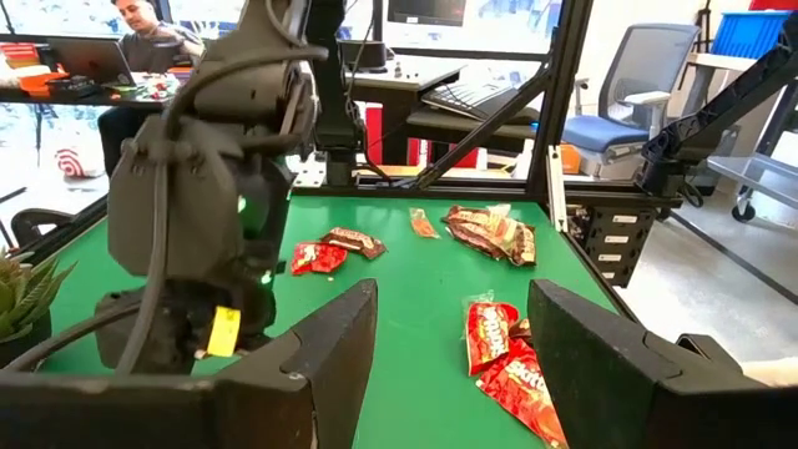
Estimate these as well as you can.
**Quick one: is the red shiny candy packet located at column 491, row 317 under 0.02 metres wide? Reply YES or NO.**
NO

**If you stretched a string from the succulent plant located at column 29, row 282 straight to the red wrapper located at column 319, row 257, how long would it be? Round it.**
My estimate is 28 centimetres.

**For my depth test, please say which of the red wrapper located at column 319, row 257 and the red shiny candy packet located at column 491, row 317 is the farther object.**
The red wrapper is the farther one.

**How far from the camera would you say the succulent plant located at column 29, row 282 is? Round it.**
About 33 centimetres from the camera.

